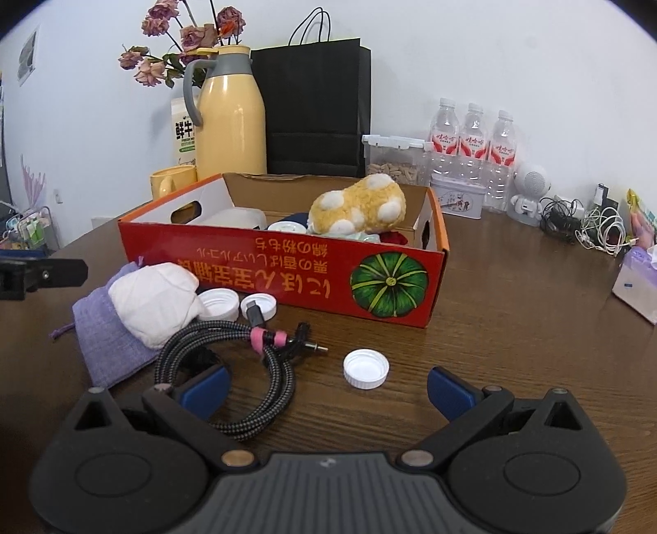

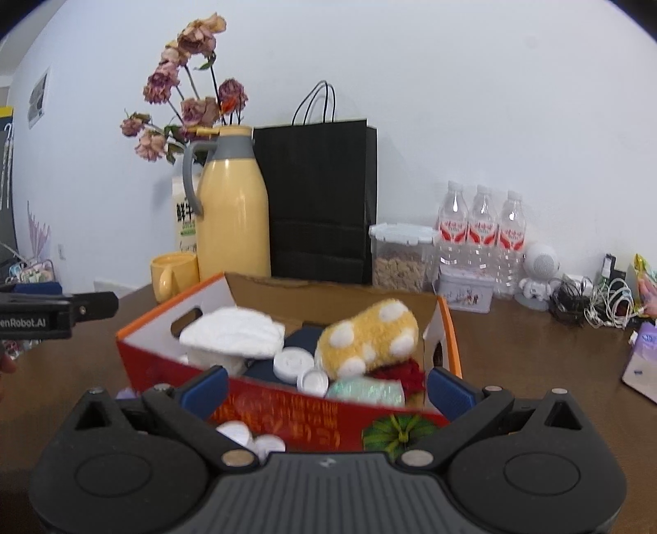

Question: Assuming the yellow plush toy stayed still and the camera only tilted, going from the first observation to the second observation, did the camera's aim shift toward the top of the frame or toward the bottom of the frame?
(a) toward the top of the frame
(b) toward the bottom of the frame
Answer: (a) toward the top of the frame

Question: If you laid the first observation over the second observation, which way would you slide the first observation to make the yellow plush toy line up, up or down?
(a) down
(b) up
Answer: (a) down

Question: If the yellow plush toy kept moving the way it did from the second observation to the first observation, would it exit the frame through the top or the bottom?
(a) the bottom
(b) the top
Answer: (b) the top

